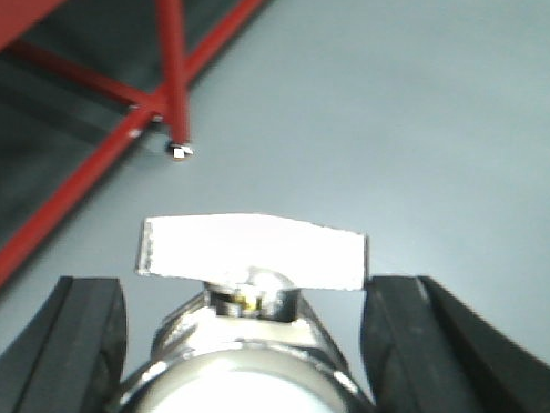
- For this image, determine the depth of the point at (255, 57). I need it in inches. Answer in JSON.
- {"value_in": 70.1}
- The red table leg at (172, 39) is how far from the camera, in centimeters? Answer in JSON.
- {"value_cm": 109.8}
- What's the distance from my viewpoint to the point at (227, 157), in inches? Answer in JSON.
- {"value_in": 59.6}
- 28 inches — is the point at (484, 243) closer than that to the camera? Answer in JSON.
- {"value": false}
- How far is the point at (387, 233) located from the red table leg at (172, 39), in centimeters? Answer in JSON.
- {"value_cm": 70.5}
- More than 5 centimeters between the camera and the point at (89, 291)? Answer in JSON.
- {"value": true}
